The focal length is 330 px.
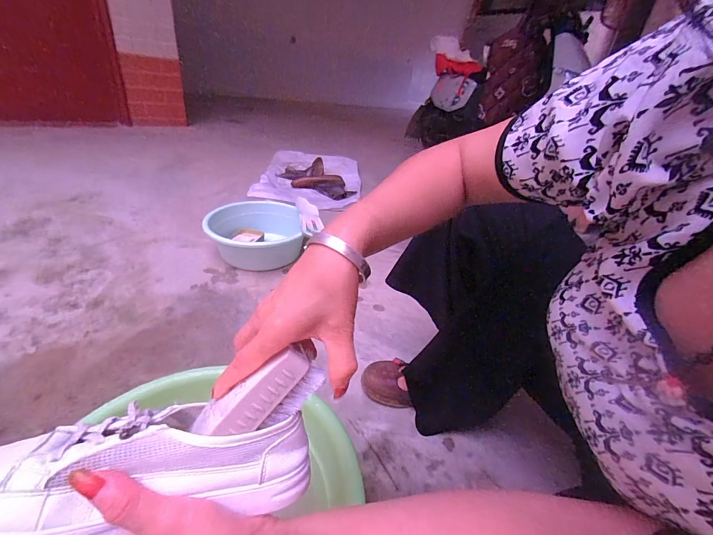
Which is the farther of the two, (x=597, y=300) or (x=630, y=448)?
(x=597, y=300)

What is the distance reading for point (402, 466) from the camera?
1.764ft

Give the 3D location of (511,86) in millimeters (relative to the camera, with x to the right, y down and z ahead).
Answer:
(1100, -1287, 2333)

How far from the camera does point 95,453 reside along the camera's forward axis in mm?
201

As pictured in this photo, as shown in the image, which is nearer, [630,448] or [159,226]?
[630,448]

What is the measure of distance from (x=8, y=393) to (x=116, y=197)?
3.443ft

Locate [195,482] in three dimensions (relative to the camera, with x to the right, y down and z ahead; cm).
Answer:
(-10.7, 14.2, 21.6)

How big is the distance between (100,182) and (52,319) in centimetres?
106.5

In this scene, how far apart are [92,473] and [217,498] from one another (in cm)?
7.6

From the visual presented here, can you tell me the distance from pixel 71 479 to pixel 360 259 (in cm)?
21.7

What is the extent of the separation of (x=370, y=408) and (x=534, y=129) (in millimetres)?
539

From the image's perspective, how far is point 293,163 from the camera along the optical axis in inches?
83.30

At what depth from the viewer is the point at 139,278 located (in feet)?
2.950

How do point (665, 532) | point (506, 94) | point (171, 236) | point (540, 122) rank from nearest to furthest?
1. point (665, 532)
2. point (540, 122)
3. point (171, 236)
4. point (506, 94)

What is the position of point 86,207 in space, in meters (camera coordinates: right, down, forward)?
(-1.018, -0.227, 1.234)

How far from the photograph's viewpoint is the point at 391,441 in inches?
22.62

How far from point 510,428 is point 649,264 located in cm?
51.4

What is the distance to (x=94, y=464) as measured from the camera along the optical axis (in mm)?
198

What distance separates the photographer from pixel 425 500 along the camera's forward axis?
255mm

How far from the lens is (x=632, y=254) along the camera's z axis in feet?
0.612

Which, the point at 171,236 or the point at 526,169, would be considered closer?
the point at 526,169

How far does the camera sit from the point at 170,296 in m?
0.846

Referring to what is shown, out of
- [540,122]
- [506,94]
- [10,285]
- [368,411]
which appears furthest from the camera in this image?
[506,94]
